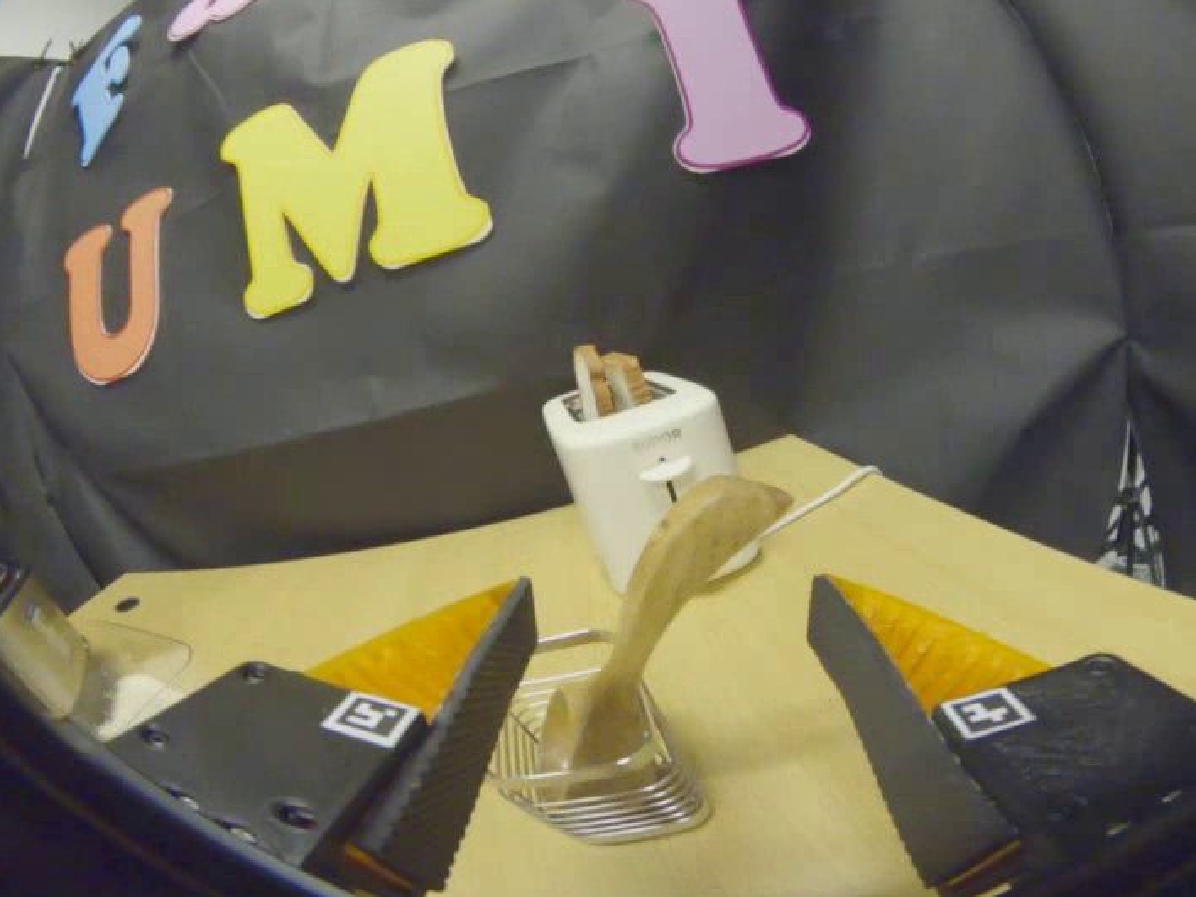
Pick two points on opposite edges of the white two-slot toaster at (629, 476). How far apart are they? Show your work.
Real span ≈ 12.5 cm
Endpoints: (573, 498), (729, 438)
Span in the image = √((729 − 573)² + (498 − 438)²) = 167 px
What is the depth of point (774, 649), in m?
0.310
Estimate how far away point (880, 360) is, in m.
0.620
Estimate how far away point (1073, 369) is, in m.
0.563
